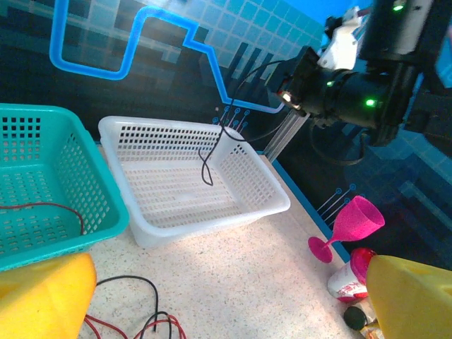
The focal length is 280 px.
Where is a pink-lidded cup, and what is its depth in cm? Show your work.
Position in the image: (346, 285)
Endpoints: (344, 302), (355, 249)
Apparent size = sqrt((355 - 344)^2 + (302 - 249)^2) = 54 px
Real size ≈ 11.6 cm
Depth = focal length * real size / apparent size = 280 * 11.6 / 54 = 60.1 cm
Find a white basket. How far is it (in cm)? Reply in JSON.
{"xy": [154, 162], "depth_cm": 61.0}
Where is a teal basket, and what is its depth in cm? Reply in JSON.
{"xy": [52, 162], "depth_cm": 47.3}
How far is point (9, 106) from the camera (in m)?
0.40
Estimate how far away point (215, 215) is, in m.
0.59
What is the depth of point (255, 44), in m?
0.62
